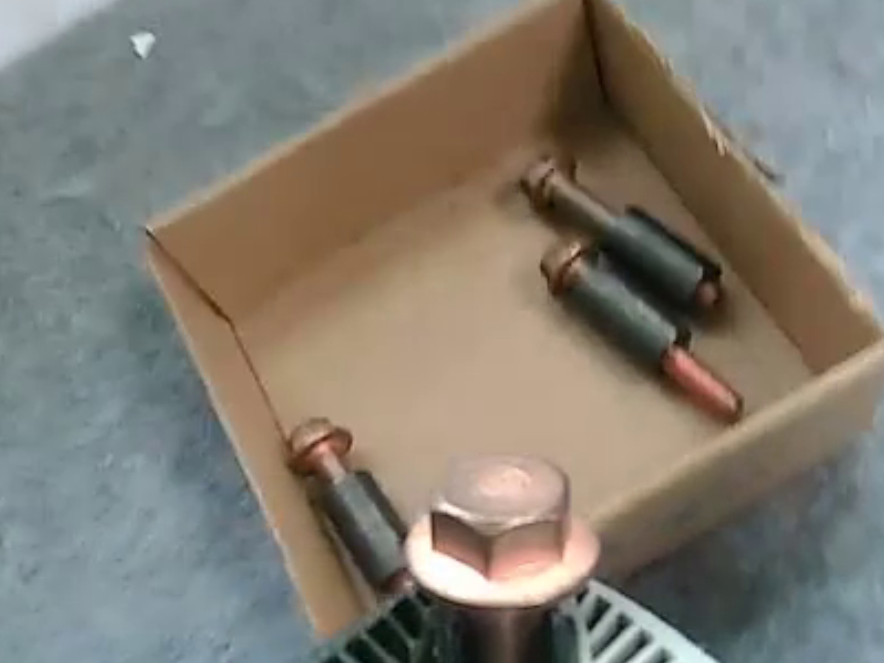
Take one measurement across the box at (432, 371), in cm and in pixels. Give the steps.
Actual size ≈ 15.9 cm
Edges: (249, 476), (767, 181)
Apparent size = √((767 - 249)² + (476 - 181)²) = 596 px
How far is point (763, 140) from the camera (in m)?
0.329
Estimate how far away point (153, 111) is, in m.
0.386
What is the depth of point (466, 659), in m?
0.119
